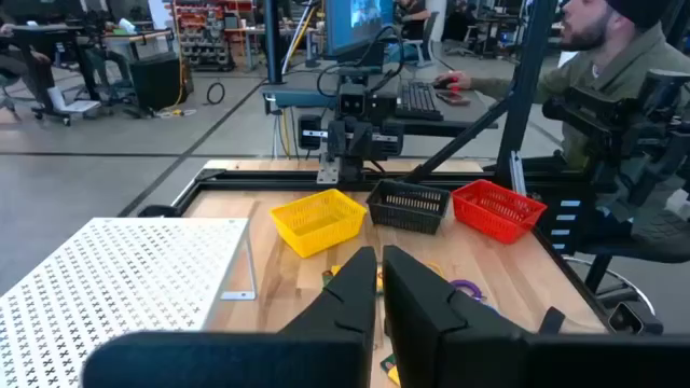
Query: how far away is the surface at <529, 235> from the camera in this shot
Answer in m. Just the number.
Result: 0.672
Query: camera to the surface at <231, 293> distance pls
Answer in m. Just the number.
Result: 0.540
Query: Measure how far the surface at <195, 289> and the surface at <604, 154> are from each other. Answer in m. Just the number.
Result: 0.845
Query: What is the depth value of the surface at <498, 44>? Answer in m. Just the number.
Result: 4.827
